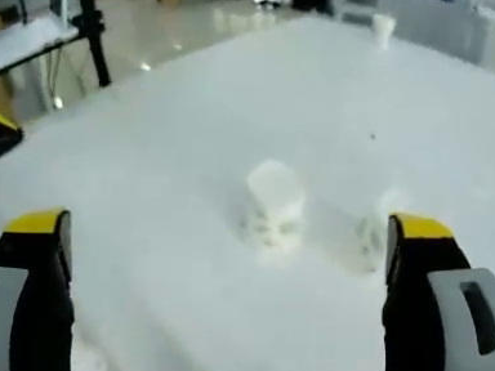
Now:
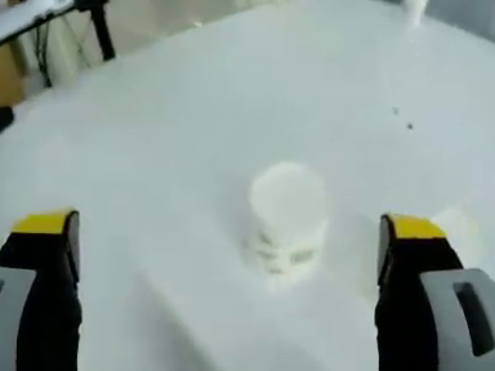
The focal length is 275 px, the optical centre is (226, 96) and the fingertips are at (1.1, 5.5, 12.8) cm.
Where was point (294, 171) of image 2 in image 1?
[278, 169]
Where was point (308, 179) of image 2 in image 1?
[289, 176]
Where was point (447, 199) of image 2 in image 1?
[417, 193]
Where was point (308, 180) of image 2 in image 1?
[289, 177]
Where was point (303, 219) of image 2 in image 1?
[287, 213]
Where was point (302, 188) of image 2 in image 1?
[285, 184]
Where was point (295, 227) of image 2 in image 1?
[280, 219]
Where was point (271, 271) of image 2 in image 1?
[260, 258]
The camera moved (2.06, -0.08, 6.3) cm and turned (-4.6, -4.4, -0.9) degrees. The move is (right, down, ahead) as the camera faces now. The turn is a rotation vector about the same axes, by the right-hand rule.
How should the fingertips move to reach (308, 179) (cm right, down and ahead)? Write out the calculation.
In image 1: (289, 176)
Lens distortion: small
Without the rotation = (289, 176) rotated by (4.6, 4.4, 0.9) degrees = (309, 155)
Shift in y = 155 - 179 = -24 px
Pixels from centre = 155 - 96 = 59 px
Depth = (focal length · move down - pixels from centre · move ahead) / shift = (275 · (-0.08) - 59 · 6.3) / (-24) = (-22 - 371.7) / (-24) = -393.7 / (-24) = 16.4 cm
Right of the camera ≈ 5.2 cm
Down from the camera ≈ 5.3 cm
Offset = (right, down, depth) - fingertips = (5.2, 5.3, 16.4) - (1.1, 5.5, 12.8) = (4.1, -0.2, 3.6) cm
Between the fingers? no
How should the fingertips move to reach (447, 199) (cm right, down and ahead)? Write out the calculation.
In image 1: (417, 193)
Lens distortion: too large to triangulate
Depth ≈ 19.8 cm
Right of the camera ≈ 22.6 cm
Down from the camera ≈ 10.6 cm
Offset = (right, down, depth) - fingertips = (22.6, 10.6, 19.8) - (1.1, 5.5, 12.8) = (21.5, 5.1, 7.0) cm
Between the fingers? no
